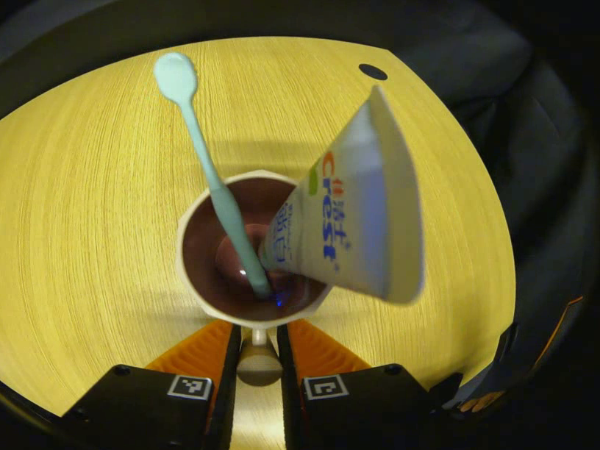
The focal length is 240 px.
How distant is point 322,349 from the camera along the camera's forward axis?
0.094 meters

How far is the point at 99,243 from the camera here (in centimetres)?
16.6

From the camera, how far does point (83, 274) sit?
0.498ft

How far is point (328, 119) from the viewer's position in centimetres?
25.7

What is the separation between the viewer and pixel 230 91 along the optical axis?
232mm

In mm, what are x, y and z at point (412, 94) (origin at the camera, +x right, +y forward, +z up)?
(211, 319, 254)

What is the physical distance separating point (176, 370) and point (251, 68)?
35.3 cm

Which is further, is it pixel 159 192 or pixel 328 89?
pixel 328 89

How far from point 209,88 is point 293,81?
109mm

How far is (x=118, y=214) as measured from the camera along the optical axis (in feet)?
0.585

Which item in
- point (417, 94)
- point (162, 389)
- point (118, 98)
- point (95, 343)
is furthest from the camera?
point (417, 94)

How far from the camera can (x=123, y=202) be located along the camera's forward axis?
0.597 feet

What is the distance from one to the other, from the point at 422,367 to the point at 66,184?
19.60 inches

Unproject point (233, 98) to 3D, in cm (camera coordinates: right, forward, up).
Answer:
(-7.2, 23.1, 16.9)

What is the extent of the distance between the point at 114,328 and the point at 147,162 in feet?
0.645

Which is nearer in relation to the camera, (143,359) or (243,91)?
(143,359)

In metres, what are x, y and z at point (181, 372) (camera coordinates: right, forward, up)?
(-0.042, 0.065, -0.065)

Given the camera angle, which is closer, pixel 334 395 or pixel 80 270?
pixel 334 395

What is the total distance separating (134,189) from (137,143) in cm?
6.5

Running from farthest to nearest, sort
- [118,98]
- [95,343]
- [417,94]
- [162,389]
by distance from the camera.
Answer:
[417,94], [118,98], [95,343], [162,389]

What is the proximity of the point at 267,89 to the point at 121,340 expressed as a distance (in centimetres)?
35.7

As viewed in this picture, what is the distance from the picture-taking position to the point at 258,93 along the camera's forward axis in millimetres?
241

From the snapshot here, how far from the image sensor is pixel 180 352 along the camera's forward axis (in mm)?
79
